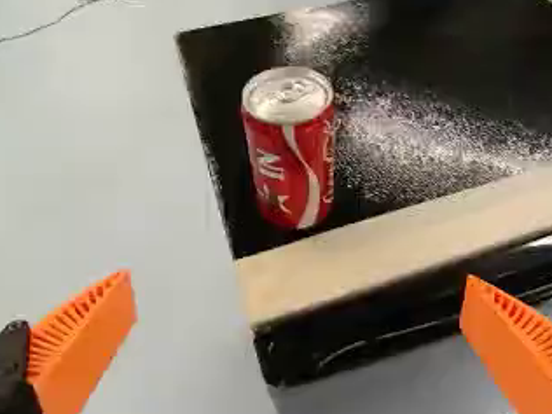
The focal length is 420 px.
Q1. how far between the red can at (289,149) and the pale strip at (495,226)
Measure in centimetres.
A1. Straight line: 16.4 cm.

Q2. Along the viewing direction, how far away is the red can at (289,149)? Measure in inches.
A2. 10.5 in, roughly.

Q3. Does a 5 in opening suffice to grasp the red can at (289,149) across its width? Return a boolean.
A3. True

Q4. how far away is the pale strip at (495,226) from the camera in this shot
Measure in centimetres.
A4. The pale strip at (495,226) sits about 30.8 cm away.

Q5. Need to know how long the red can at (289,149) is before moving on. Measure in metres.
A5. 0.114 m, roughly.

